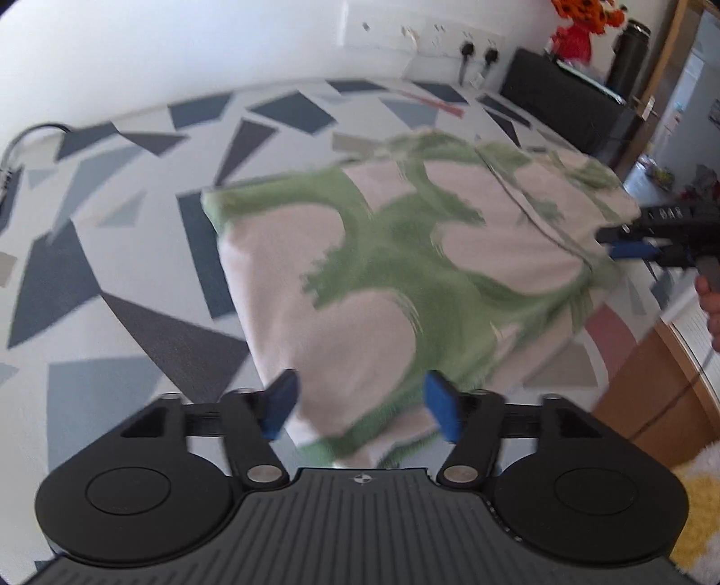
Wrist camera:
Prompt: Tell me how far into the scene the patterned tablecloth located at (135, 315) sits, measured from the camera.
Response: From the lens, the patterned tablecloth located at (135, 315) is about 7.5 in away.

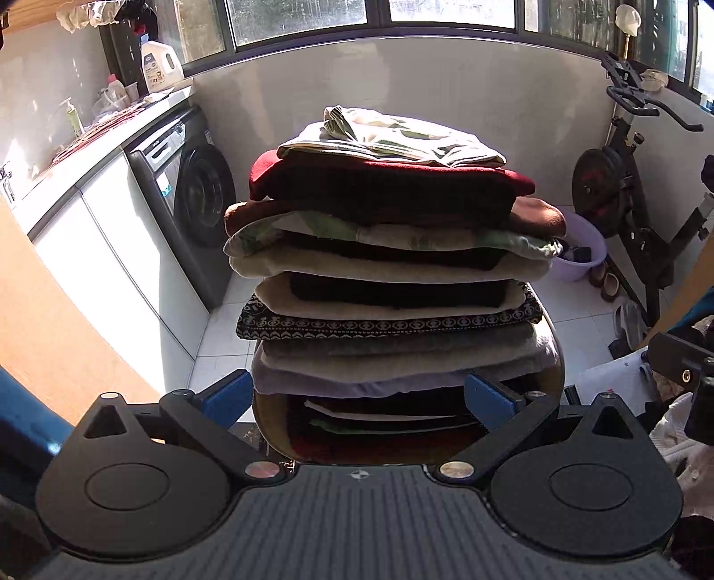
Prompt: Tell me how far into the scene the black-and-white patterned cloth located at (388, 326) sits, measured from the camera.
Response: From the lens, the black-and-white patterned cloth located at (388, 326) is about 18.1 in away.

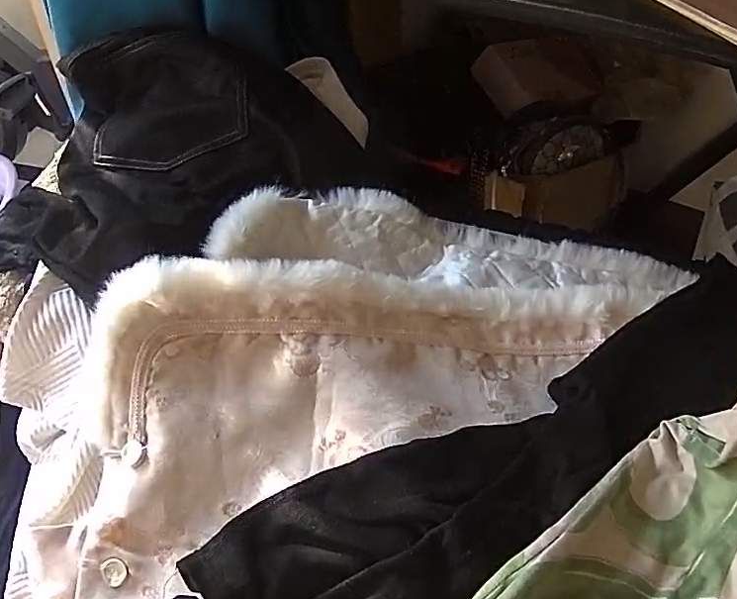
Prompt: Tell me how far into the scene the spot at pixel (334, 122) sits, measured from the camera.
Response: From the lens, the spot at pixel (334, 122) is about 28.2 in away.

